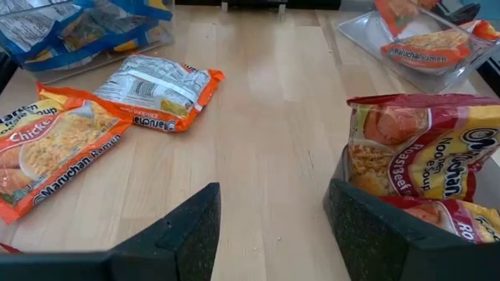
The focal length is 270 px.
How much more must the gripper move forward for its fingers to be level with the red packets @ [424, 159]? No need to be exact.
Something like 11 cm.
Sideways move to line up with the red packets @ [424, 159], please. No need to be exact.
14 cm right, more or less.
